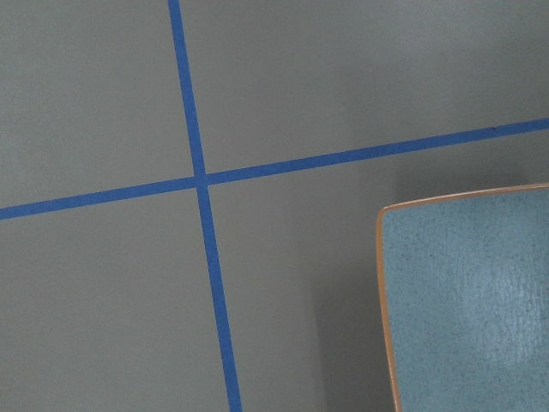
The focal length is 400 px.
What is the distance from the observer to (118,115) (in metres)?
0.358

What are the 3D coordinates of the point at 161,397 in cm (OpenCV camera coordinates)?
(-9.3, 15.7, 32.8)

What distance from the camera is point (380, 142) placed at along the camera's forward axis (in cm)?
36.1

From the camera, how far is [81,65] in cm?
36.3

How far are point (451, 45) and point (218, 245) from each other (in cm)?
28.7

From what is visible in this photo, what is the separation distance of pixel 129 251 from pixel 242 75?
18.8cm

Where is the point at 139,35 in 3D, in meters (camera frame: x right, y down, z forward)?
(-0.125, -0.160, 0.369)

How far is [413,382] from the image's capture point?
0.919 feet

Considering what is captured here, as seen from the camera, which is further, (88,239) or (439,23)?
(439,23)

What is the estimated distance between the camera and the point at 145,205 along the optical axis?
0.348 meters

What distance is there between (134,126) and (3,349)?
0.218 m

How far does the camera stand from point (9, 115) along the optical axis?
355 millimetres

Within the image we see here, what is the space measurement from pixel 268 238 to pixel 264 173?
0.189ft

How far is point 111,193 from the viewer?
0.348 metres

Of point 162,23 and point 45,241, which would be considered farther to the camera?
point 162,23

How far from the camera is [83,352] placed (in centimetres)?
33.2

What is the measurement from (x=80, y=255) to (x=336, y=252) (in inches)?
8.71

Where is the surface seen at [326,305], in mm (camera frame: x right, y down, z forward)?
(44, 84, 341)

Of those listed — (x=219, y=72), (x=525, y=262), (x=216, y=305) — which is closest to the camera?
(x=525, y=262)

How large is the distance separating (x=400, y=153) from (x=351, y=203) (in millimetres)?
65

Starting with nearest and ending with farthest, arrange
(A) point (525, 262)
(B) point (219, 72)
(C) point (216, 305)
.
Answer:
(A) point (525, 262) → (C) point (216, 305) → (B) point (219, 72)

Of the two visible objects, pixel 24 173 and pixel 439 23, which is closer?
pixel 24 173

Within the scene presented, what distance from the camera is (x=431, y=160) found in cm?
36.0
